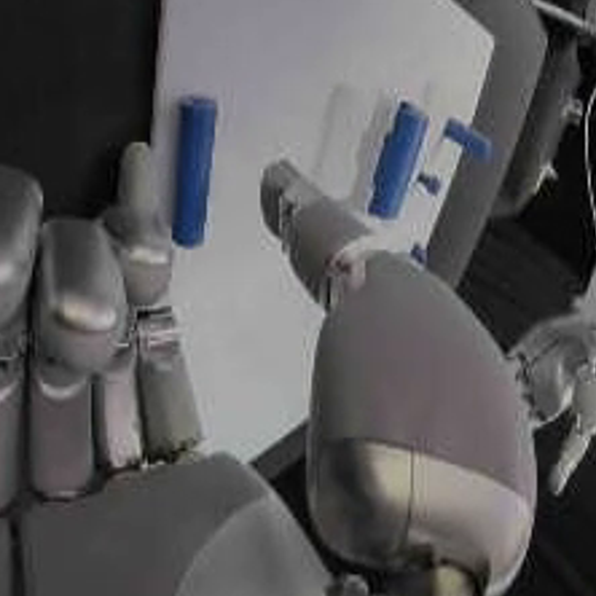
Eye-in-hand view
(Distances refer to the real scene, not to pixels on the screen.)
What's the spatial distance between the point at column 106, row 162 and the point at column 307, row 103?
approximately 0.102 m
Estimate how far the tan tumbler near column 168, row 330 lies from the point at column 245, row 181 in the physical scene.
no tan tumbler visible
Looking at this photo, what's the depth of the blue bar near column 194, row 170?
approximately 0.127 m
